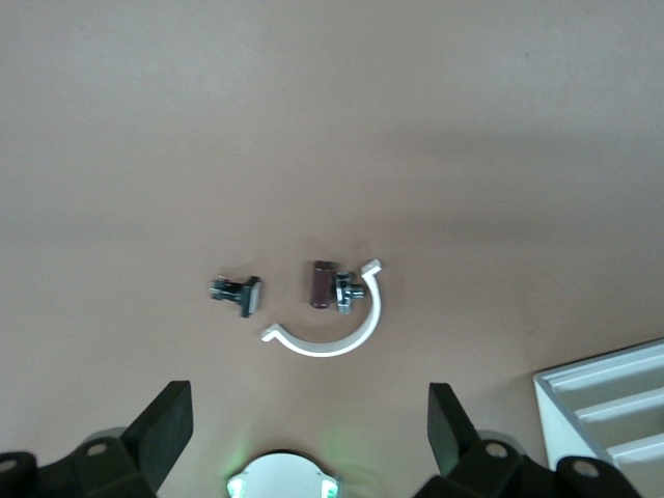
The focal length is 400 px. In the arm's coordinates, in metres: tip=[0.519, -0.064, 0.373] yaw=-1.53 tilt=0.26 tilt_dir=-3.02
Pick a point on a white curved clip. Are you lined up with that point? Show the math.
White curved clip: at (316, 350)
Going straight down, the gripper lands at: (319, 202)
Gap right in the picture ≈ -0.012 m
Gap up in the picture ≈ -0.220 m
Picture right, in the arm's axes = (cos(yaw), sin(yaw)) = (cos(-1.53), sin(-1.53)) = (0.041, -0.999)
Picture up, in the arm's axes = (-sin(yaw), cos(yaw)) = (0.999, 0.041)
Move = gap right × picture right + gap up × picture up = -0.012 × (0.041, -0.999) + (-0.220) × (0.999, 0.041) = (-0.220, 0.003) m
Goal = tip + move = (0.519, -0.064) + (-0.220, 0.003) = (0.299, -0.061) m
Distance to move = √((-0.220)² + 0.003²) = 0.220 m
Lined up (within 0.02 m)? 0.220 ≥ 0.02, so no
